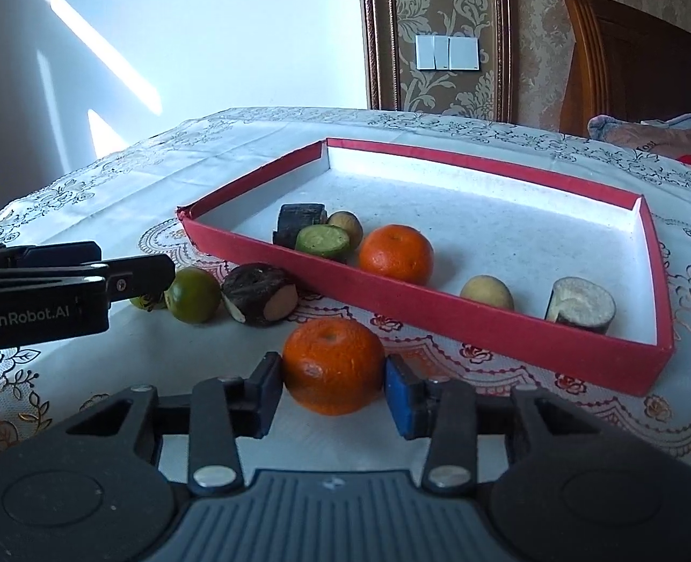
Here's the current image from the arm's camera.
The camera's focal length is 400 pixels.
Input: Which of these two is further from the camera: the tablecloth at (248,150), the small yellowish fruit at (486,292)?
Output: Farther: the tablecloth
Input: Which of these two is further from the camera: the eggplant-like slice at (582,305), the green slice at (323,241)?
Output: Farther: the green slice
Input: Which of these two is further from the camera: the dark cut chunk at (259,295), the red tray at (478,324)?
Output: Farther: the dark cut chunk
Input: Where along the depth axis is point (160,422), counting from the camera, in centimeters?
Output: 8.1 centimeters from the camera.
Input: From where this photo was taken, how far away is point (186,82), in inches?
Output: 33.8 inches, roughly.
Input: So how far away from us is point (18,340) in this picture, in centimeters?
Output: 9.9 centimeters, roughly.
